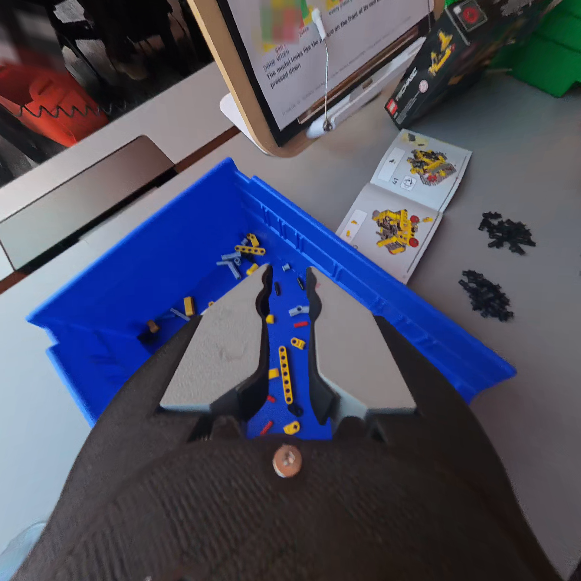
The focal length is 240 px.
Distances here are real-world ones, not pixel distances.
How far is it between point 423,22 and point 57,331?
533 mm

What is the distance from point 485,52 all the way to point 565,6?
0.12 metres

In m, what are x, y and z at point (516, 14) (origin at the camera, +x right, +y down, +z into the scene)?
(0.235, -0.287, 0.254)

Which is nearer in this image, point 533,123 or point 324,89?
point 324,89

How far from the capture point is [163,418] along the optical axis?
61 mm

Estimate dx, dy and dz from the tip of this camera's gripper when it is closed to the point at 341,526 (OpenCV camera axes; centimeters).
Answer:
(0.9, 5.5, -11.1)

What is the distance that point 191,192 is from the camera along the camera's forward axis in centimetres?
22.3

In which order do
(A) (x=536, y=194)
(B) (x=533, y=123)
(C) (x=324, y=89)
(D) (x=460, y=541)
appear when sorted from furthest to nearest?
(B) (x=533, y=123), (A) (x=536, y=194), (C) (x=324, y=89), (D) (x=460, y=541)

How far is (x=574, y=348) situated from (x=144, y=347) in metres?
0.46

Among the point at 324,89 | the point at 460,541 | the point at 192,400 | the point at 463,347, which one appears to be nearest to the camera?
the point at 460,541

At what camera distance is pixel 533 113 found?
35.7cm

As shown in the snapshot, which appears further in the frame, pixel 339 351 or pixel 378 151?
pixel 378 151

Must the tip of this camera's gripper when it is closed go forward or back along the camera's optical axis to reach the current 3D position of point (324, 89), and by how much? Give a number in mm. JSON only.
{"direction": "forward", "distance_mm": 121}

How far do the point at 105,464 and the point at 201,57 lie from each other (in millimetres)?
2232

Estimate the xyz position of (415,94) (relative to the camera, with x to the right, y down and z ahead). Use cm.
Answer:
(16.1, -25.2, 31.3)

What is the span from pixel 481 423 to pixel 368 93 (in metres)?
0.38

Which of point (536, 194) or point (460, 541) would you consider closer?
point (460, 541)

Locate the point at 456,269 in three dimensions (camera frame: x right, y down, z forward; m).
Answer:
(0.195, -0.024, 0.287)

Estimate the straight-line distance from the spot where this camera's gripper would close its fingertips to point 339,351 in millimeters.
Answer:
82

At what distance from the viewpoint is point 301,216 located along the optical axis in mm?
206

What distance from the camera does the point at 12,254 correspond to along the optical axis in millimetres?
333

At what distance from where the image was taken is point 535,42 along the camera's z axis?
13.52 inches

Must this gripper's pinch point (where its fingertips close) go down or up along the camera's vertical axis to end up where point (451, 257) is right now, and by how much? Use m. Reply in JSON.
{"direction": "up", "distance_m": 0.025}

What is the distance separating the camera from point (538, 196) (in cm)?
31.1

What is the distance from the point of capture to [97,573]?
37 mm

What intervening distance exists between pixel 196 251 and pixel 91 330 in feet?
0.40

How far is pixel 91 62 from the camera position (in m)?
1.63
